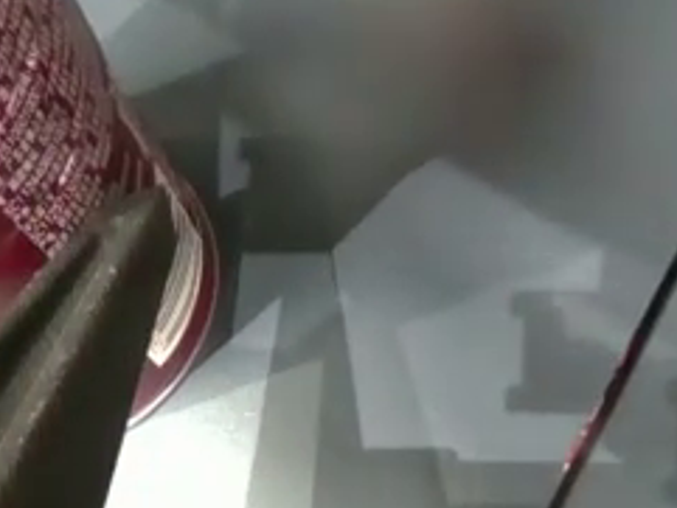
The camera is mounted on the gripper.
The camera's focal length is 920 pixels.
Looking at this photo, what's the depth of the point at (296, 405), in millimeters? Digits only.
193
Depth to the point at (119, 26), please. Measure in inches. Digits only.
9.2
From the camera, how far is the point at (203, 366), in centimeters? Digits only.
19.9
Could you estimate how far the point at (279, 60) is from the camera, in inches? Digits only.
8.9
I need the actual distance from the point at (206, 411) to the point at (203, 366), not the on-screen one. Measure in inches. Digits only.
0.4
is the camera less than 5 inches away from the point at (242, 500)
no
